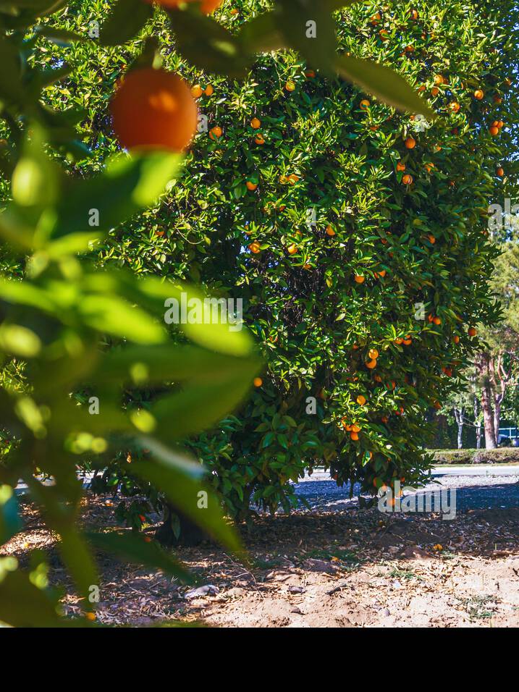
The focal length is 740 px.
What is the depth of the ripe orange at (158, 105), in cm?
67.9
